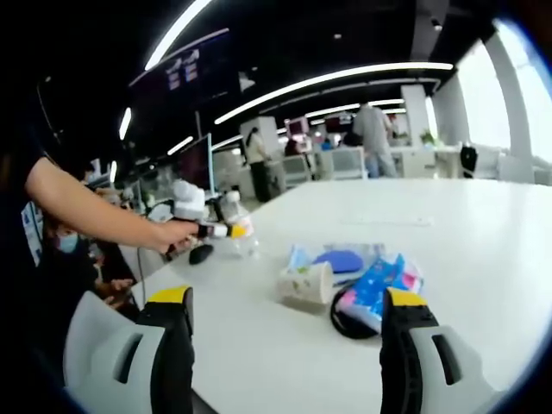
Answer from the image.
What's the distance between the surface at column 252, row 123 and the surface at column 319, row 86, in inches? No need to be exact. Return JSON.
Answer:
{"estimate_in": 91}
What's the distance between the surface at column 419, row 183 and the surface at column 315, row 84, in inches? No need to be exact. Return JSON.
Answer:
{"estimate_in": 188}
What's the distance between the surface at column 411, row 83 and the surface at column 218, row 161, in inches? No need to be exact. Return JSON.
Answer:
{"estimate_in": 245}
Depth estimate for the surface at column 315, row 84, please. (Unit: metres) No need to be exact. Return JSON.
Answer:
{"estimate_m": 4.16}
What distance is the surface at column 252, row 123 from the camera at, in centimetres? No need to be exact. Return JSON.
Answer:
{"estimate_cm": 512}
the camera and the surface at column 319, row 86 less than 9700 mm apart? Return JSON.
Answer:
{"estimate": true}
